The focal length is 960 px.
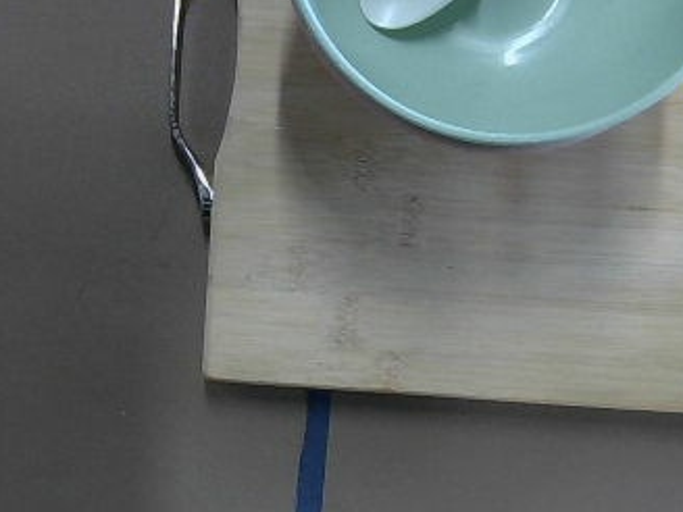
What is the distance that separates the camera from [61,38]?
35.6cm

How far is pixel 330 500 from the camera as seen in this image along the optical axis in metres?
0.355

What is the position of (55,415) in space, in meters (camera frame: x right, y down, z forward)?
(-0.107, 0.059, 0.353)

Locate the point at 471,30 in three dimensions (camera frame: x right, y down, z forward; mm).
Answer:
(44, -76, 333)

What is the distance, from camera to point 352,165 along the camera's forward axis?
0.349 metres

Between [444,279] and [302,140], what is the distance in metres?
0.072

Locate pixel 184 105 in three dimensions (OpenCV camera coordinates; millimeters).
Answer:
(-58, -56, 358)

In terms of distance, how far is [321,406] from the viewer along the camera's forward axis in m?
0.356

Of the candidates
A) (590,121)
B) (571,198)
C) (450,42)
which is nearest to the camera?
(590,121)

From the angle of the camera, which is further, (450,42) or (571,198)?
(571,198)

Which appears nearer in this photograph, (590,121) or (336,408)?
(590,121)

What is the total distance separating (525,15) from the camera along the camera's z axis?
1.092ft

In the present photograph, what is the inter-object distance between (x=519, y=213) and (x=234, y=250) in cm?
10.4

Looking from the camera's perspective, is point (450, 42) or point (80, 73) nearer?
point (450, 42)

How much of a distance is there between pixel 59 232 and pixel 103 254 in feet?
0.060

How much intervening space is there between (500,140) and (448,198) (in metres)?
0.077

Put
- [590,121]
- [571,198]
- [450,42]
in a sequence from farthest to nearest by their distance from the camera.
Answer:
[571,198] → [450,42] → [590,121]

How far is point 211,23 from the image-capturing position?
14.11 inches

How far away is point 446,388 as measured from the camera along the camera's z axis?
1.148ft

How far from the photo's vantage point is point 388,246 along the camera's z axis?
1.145 ft

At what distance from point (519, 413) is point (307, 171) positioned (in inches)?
4.69

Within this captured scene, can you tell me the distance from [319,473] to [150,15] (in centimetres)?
18.0

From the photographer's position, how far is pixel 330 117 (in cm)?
34.9
